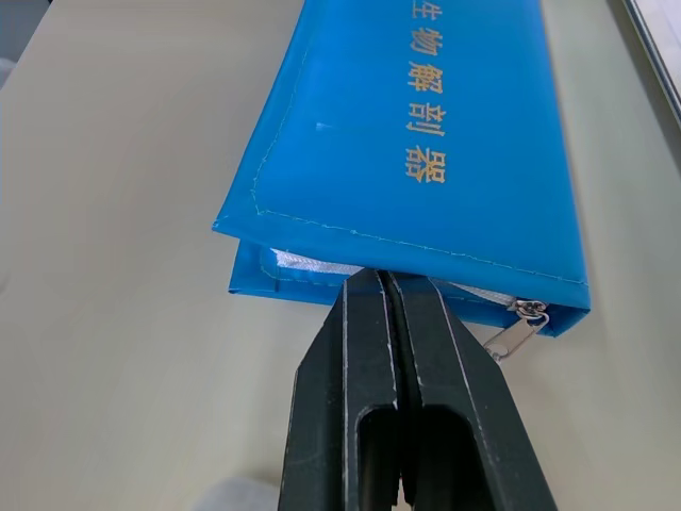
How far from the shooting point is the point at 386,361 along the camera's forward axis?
2.43 inches

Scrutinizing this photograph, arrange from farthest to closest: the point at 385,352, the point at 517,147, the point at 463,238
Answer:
the point at 517,147 > the point at 463,238 > the point at 385,352

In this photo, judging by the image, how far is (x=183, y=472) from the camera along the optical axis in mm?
109

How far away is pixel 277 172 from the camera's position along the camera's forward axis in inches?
3.95

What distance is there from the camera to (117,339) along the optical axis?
0.402 ft

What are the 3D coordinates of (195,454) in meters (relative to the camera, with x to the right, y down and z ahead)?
(-0.039, 0.053, 0.110)

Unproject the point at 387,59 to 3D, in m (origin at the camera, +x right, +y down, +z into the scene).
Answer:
(0.015, -0.061, 0.129)

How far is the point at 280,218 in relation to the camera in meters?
0.094

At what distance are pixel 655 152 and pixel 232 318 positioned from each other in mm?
172

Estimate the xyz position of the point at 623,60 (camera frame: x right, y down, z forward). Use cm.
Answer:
(12.8, -8.8, 18.7)

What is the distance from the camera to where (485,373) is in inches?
2.41

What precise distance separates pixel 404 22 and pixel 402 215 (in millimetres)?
82

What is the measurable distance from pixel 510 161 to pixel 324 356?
0.277 ft

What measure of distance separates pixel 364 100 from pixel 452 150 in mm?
29

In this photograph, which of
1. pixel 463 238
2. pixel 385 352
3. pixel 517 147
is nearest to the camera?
pixel 385 352

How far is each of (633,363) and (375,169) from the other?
0.096 meters

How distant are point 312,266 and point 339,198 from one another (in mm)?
19

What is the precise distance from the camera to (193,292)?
0.126m

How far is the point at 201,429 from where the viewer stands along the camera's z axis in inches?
4.44

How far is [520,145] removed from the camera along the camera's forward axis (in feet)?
0.404

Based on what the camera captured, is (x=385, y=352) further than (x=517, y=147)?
No

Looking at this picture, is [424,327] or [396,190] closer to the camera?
[424,327]

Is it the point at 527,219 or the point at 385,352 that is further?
the point at 527,219
